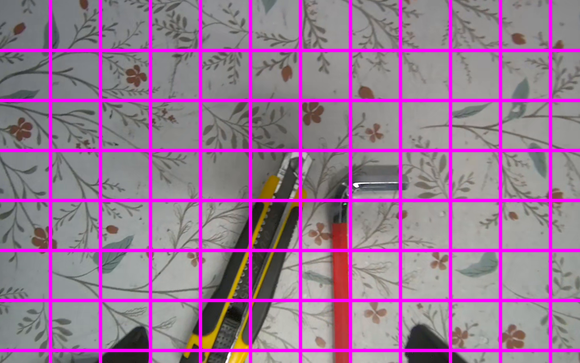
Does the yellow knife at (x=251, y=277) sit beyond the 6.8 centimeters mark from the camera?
Yes.
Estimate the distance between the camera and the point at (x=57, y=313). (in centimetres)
17.6
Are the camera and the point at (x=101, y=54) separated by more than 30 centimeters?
No.
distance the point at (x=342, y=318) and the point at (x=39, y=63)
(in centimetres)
27.2
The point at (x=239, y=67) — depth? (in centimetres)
18.8
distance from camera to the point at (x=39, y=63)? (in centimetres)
18.5
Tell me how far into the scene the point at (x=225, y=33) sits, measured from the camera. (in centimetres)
18.9
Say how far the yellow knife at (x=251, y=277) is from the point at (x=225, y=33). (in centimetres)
15.9
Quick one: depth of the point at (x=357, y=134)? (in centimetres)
18.8
